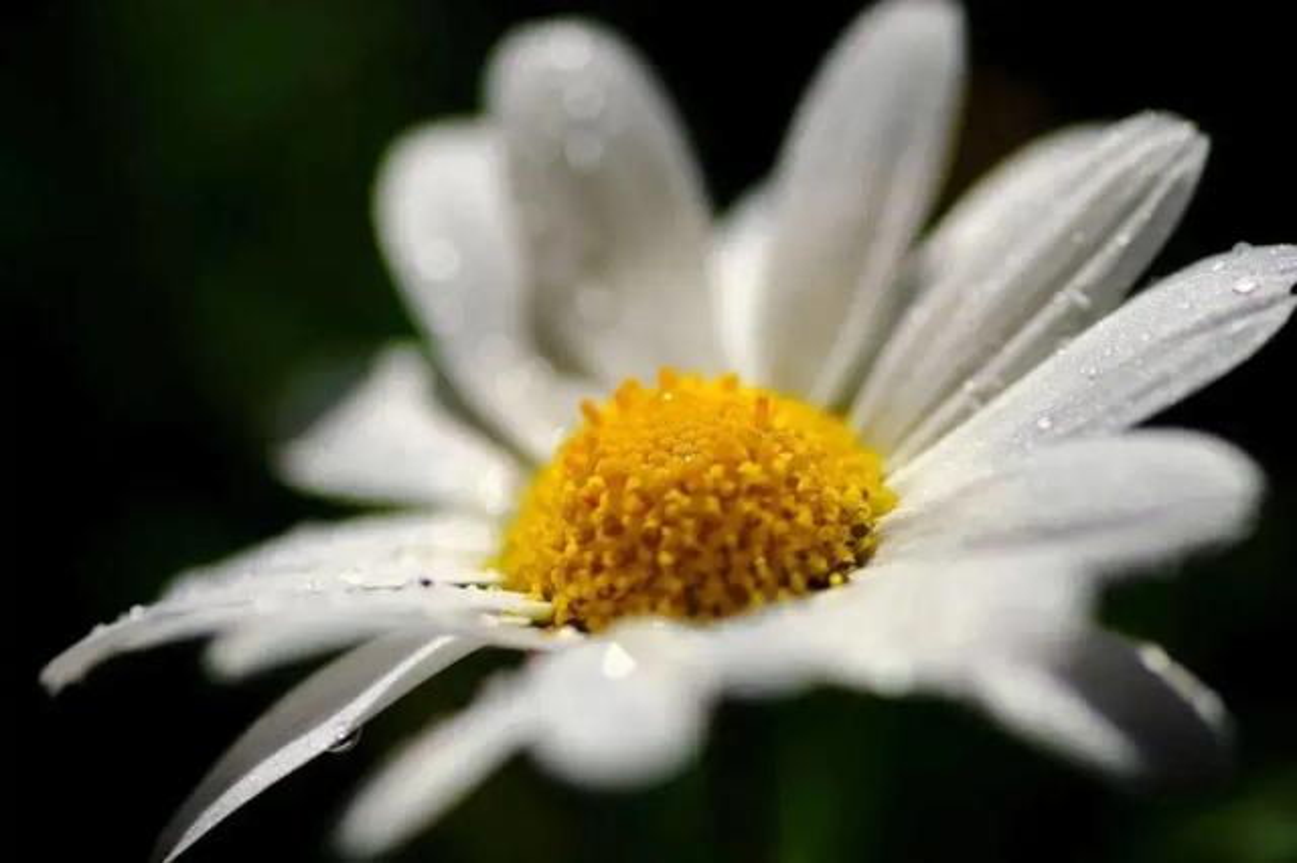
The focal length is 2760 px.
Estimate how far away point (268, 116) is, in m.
0.147
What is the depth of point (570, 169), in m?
0.123
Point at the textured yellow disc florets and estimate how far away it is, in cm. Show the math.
Position in the image: (694, 503)
Edges: (507, 539), (880, 471)
Apparent size = √((880 - 507)² + (539 - 471)²) = 379 px
True size ≈ 1.4 cm
Depth = focal length × true size / apparent size = 2760 × 1.4 / 379 = 10.2 cm
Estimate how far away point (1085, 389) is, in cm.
9.4
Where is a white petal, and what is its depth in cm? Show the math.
Position in the image: (992, 661)
Edges: (728, 624), (1223, 714)
Apparent size = √((1223 - 728)² + (714 - 624)²) = 503 px
True size ≈ 1.5 cm
Depth = focal length × true size / apparent size = 2760 × 1.5 / 503 = 8.2 cm
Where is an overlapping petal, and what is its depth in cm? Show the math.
Position in the image: (602, 205)
Edges: (550, 23), (651, 371)
Apparent size = √((651 - 550)² + (371 - 23)²) = 362 px
True size ≈ 1.6 cm
Depth = focal length × true size / apparent size = 2760 × 1.6 / 362 = 12.2 cm
